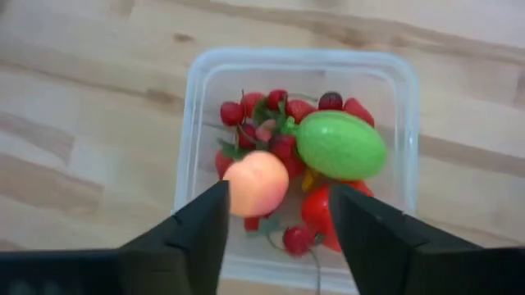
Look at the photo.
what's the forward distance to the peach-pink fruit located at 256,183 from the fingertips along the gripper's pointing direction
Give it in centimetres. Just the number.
8.4

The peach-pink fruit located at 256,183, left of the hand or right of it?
left

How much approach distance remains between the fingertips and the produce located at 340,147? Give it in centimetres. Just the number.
9.0

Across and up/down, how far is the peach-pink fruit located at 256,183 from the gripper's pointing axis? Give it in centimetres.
1.4 left, 4.2 down

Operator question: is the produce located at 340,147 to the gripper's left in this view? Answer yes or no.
No

